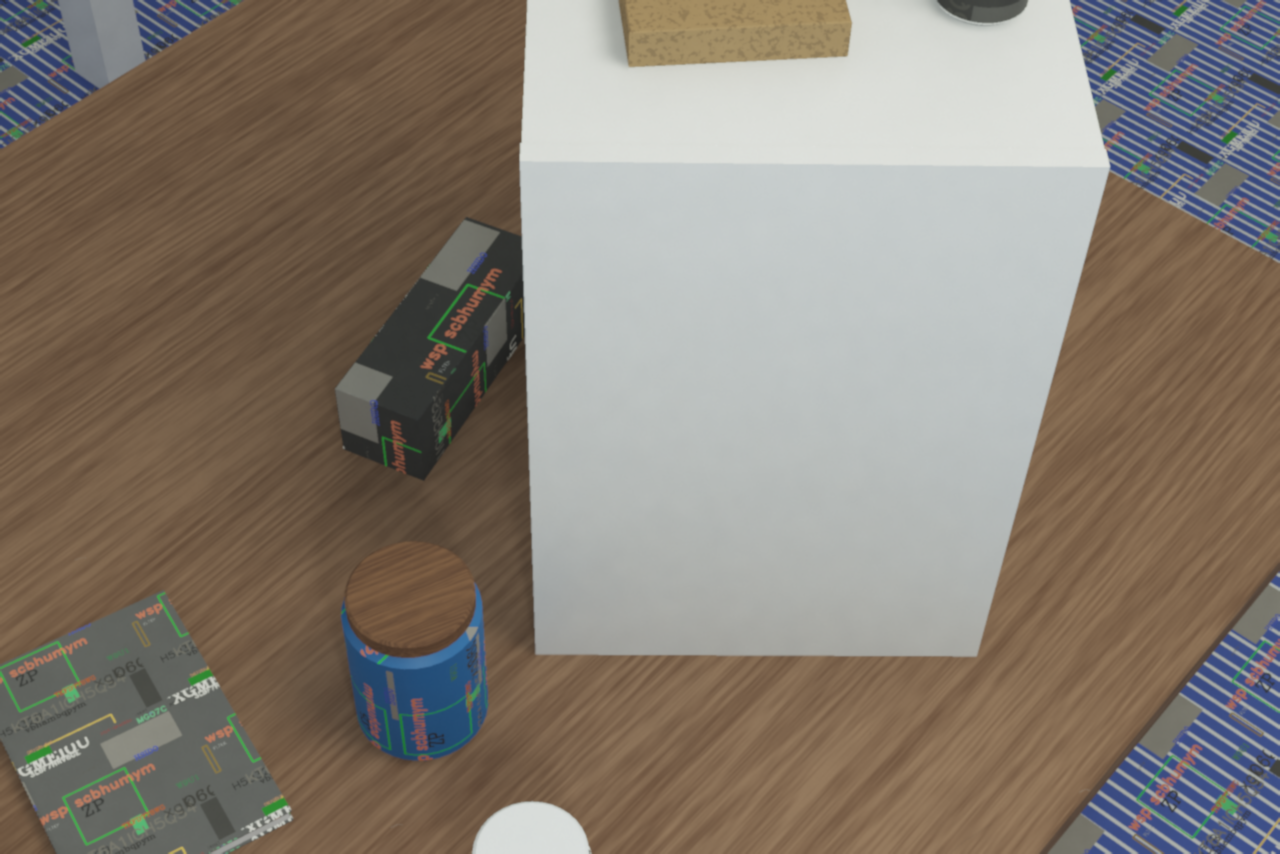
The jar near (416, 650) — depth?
Around 4.0 feet.
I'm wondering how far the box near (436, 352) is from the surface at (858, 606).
Around 1.2 feet.
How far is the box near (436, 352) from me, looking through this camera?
Around 4.8 feet.
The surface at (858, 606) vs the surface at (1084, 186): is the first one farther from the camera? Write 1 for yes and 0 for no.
1
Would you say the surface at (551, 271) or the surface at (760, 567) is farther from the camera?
The surface at (760, 567).
